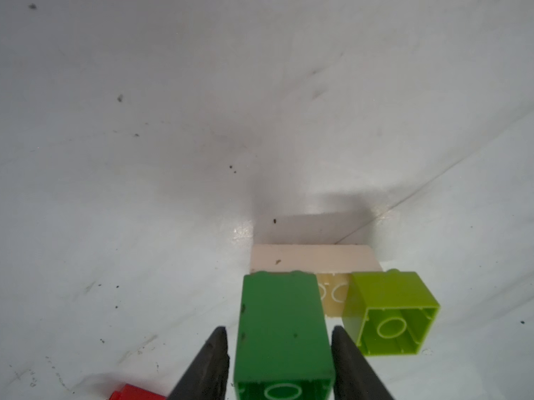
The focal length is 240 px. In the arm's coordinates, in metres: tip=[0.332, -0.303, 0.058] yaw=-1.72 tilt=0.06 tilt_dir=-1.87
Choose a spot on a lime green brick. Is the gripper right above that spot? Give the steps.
Lime green brick: at (391, 311)
Spot straight below the gripper: (281, 341)
Offset right in the picture ≈ 0.047 m
Offset up in the picture ≈ 0.005 m
Picture right, in the arm's axes = (cos(yaw), sin(yaw)) = (cos(-1.72), sin(-1.72)) = (-0.149, -0.989)
Picture up, in the arm's axes = (-sin(yaw), cos(yaw)) = (0.989, -0.149)
Move = offset right × picture right + offset up × picture up = 0.047 × (-0.149, -0.989) + 0.005 × (0.989, -0.149) = (-0.002, -0.047) m
Goal = tip + move = (0.332, -0.303) + (-0.002, -0.047) = (0.330, -0.350) m
Length of the move = √((-0.002)² + (-0.047)²) = 0.047 m
Lined up (within 0.02 m)? 0.047 ≥ 0.02, so no
